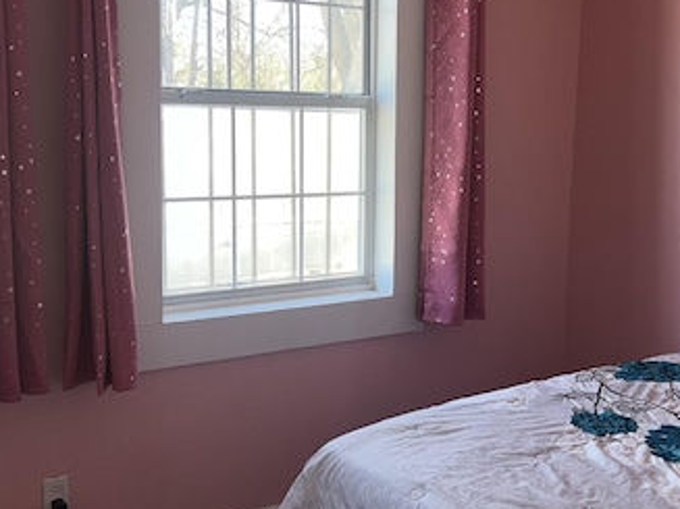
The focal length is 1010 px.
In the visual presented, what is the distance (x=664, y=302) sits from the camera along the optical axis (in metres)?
3.39

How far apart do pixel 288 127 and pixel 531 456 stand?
4.85 ft

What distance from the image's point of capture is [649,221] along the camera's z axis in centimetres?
341

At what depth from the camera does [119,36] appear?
2808 mm

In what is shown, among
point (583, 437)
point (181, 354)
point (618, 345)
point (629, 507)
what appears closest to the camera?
point (629, 507)

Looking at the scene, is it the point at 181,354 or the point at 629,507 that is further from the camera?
the point at 181,354

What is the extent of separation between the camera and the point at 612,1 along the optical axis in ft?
11.4

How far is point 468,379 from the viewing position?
11.9 feet

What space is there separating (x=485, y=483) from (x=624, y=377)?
0.88 m

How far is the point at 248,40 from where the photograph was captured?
3.14m

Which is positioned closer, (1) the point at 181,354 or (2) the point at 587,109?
(1) the point at 181,354

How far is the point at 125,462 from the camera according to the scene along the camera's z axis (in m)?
3.02

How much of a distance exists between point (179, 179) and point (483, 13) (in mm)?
1117

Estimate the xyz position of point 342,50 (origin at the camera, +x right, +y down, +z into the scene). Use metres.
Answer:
(0.01, -0.67, 3.32)

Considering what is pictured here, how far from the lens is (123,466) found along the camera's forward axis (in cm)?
302

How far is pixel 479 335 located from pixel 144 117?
144 cm

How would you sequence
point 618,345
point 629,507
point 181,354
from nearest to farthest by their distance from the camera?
point 629,507 → point 181,354 → point 618,345

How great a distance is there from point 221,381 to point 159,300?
331 mm

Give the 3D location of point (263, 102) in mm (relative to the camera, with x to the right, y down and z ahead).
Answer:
(-235, -473, 3179)

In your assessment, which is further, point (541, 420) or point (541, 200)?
point (541, 200)

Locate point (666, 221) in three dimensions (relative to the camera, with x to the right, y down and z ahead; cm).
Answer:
(112, -11, 335)

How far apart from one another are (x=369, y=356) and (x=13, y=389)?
117 cm

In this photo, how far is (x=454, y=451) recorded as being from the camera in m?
2.23
